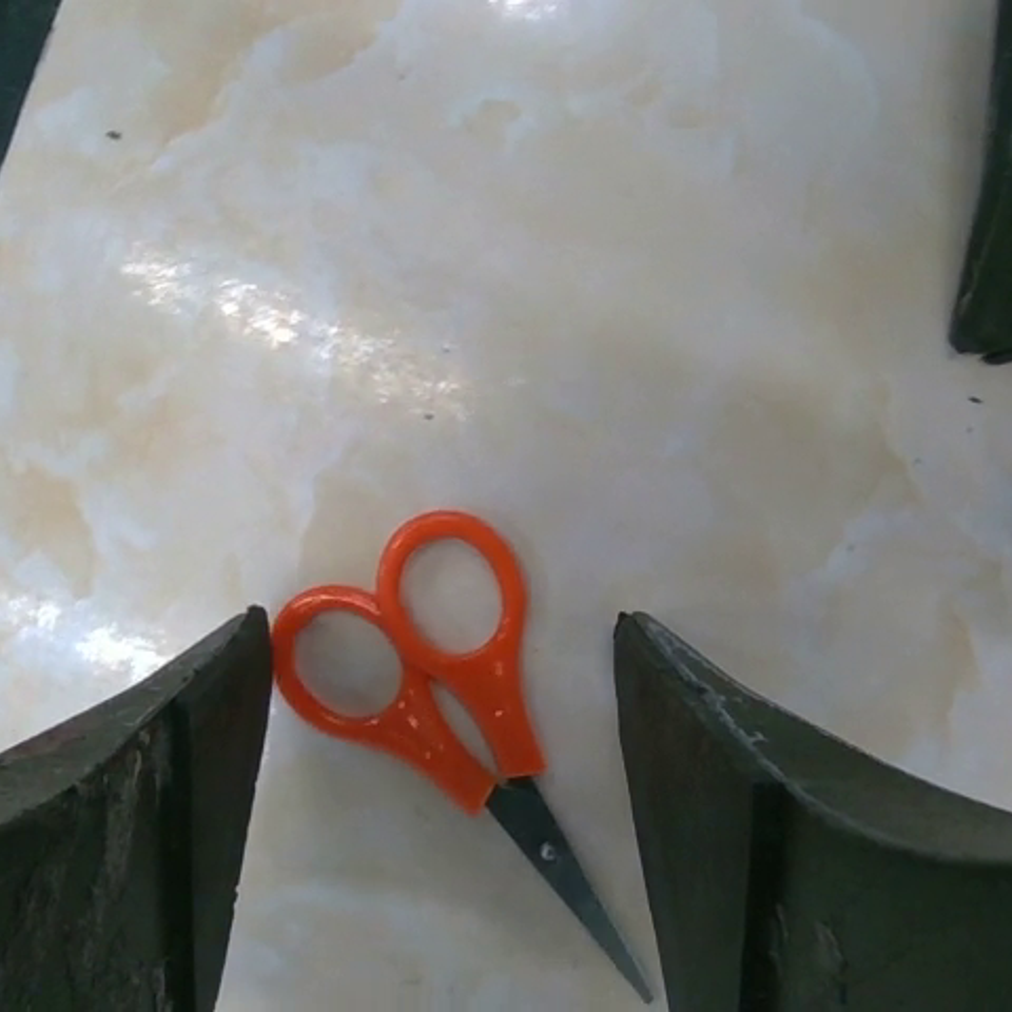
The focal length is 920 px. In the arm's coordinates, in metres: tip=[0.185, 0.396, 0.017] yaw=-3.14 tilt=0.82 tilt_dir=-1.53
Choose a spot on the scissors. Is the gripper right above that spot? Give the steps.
Scissors: pixel (405, 728)
Where the gripper would land: (441, 632)
Offset right in the image ≈ -0.006 m
Offset up in the image ≈ -0.017 m
Image right, in the arm's axes = (cos(yaw), sin(yaw)) = (cos(-3.14), sin(-3.14)) = (-1.000, -0.002)
Image up, in the arm's axes = (-sin(yaw), cos(yaw)) = (0.002, -1.000)
Move = offset right × image right + offset up × image up = -0.006 × (-1.000, -0.002) + (-0.017) × (0.002, -1.000) = (0.006, 0.017) m
Target = tip + move = (0.185, 0.396) + (0.006, 0.017) = (0.191, 0.413) m
Length of the move = √(0.006² + 0.017²) = 0.018 m
Lined up (within 0.02 m)? 0.018 < 0.02, so yes
